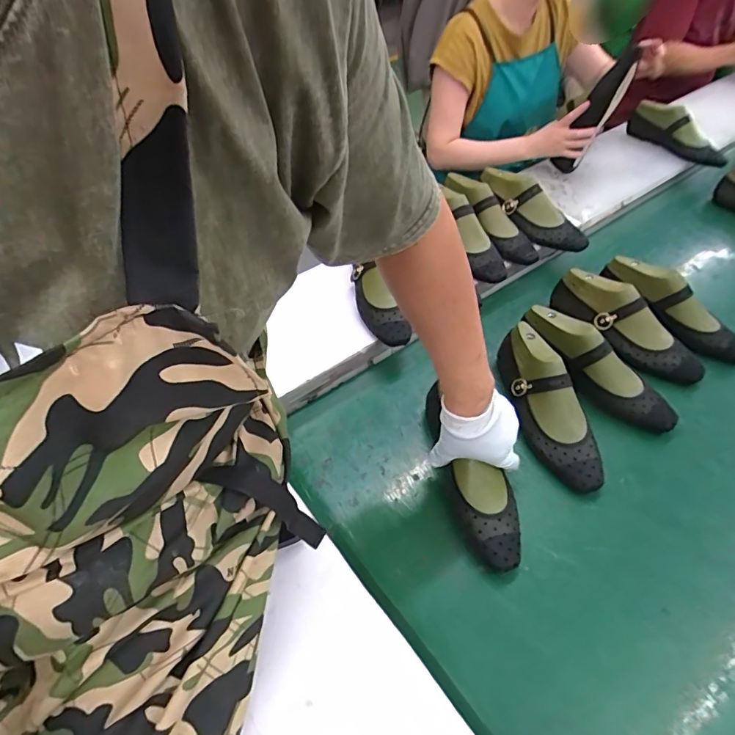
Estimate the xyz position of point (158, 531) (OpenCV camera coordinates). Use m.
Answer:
(-0.169, 0.132, 0.368)

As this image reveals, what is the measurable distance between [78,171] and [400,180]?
0.245 metres

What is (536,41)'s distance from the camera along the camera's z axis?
122.0 centimetres

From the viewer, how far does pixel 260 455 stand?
0.434 meters

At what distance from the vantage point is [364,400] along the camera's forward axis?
77.3 cm

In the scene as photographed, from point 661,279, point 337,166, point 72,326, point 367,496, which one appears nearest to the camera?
point 72,326

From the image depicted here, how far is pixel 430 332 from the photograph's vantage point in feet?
1.665

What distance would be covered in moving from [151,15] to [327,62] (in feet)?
0.291

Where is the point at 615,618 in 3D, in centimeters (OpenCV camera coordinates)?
(29.8, 30.1, 55.0)

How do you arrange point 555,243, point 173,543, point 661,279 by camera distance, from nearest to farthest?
point 173,543 < point 661,279 < point 555,243

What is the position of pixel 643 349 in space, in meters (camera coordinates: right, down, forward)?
(0.487, -0.032, 0.806)

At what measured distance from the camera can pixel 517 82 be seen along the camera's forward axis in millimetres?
1237

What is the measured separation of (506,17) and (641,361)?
37.53 inches

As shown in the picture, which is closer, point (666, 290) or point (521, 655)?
point (521, 655)

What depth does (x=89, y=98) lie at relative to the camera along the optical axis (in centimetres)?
15.5

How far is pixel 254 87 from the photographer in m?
0.208

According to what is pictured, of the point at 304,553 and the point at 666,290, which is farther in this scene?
the point at 666,290

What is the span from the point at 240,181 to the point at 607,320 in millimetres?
785

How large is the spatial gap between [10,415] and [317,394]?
619mm

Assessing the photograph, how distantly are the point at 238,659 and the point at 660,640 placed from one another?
0.476 meters

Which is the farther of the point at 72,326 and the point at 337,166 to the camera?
the point at 337,166

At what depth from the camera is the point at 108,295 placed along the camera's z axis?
0.187 meters

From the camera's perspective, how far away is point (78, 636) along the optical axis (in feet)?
1.165
